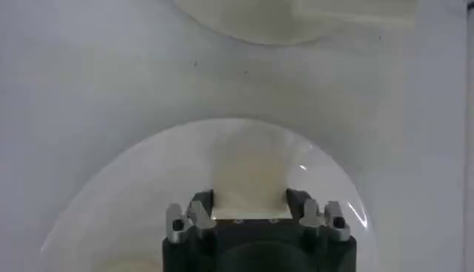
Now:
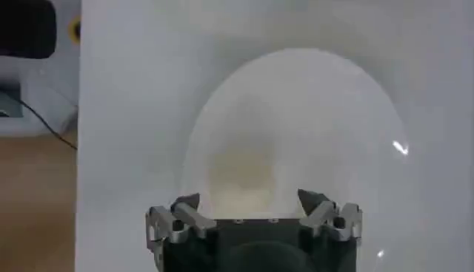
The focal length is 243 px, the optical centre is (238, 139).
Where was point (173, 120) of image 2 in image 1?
[34, 212]
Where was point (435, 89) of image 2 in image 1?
[417, 160]
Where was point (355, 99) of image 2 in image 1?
[307, 180]
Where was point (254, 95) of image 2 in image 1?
[157, 178]
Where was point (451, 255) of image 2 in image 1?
out of view
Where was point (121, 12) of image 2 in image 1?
out of view
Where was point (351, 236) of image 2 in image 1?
on the gripper
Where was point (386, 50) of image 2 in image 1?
[355, 111]
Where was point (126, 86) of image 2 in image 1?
out of view
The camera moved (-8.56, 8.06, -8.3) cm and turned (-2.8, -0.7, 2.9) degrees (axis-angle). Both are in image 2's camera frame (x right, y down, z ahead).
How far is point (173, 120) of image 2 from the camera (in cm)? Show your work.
In image 1: (34, 212)
Lens distortion: small
With the camera's turn undone = (34, 212) rotated by (2.8, 0.7, -2.9) degrees = (45, 208)
Disparity in x = 45 - 173 = -128 px
Pixels from centre = 45 - 238 = -193 px
Depth = (focal length * move right - pixels from centre * move ahead) / disparity = (243 * (-8.56) - (-193) * (-8.3)) / (-128) = (-2080.08 - 1601.9) / (-128) = -3681.98 / (-128) = 28.8 cm
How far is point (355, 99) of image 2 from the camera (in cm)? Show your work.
In image 1: (307, 180)
Lens distortion: small
With the camera's turn undone = (307, 180) rotated by (2.8, 0.7, -2.9) degrees = (311, 164)
Disparity in y = 164 - 99 = 65 px
Pixels from centre = 164 - 139 = 25 px
Depth = (focal length * move down - pixels from centre * move ahead) / disparity = (243 * 8.06 - 25 * (-8.3)) / 65 = (1958.58 - (-207.5)) / 65 = 2166.08 / 65 = 33.3 cm
